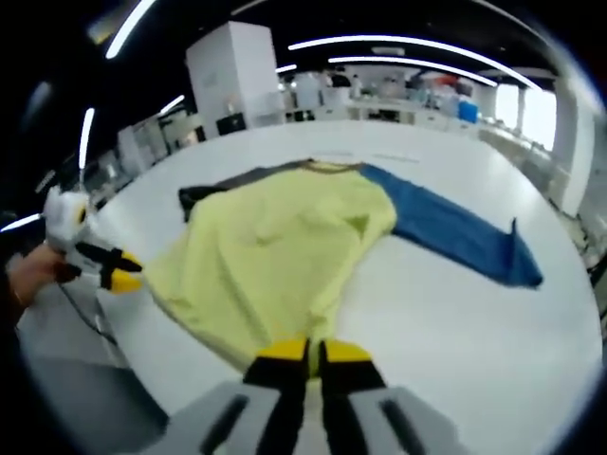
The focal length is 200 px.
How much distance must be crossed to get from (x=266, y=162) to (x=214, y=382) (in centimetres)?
49.5

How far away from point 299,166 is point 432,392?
0.44m

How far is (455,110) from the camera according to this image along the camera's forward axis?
151.2 centimetres

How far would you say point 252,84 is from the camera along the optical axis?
2.14 metres

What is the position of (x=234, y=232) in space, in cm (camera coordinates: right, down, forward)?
(-10.3, -1.8, 26.1)

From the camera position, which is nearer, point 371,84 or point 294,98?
point 294,98

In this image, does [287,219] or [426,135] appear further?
[426,135]

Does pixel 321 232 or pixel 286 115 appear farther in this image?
pixel 286 115

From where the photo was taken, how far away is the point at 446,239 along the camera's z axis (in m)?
0.20

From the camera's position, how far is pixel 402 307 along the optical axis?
0.504 ft

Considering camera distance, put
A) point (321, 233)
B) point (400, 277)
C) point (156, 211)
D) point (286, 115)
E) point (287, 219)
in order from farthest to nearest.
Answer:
point (286, 115) → point (156, 211) → point (287, 219) → point (321, 233) → point (400, 277)

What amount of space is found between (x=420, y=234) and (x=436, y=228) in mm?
30

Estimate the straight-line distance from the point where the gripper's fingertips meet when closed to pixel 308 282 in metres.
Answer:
0.05

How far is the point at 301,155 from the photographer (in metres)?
0.48

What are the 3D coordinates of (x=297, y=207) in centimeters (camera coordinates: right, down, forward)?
(-1.8, -5.4, 27.7)

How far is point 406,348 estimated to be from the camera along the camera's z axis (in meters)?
0.13

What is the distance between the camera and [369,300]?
166mm

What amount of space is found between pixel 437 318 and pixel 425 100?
5791 millimetres

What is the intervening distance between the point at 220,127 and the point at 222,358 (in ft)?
9.77

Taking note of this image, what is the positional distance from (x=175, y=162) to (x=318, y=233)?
117.3 cm

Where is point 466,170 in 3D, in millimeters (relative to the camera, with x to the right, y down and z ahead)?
(361, -175, 335)

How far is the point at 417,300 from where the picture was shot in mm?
155

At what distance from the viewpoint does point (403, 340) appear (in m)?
0.13

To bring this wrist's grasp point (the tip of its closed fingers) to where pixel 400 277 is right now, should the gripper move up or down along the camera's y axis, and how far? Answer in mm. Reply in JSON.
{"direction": "up", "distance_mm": 25}

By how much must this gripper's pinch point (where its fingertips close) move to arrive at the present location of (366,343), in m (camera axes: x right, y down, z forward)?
(0.033, 0.021, 0.010)

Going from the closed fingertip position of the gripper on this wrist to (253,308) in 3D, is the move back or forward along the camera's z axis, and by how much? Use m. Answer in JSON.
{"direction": "forward", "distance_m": 0.034}

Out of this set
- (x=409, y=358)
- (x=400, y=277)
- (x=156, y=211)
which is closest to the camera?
(x=409, y=358)
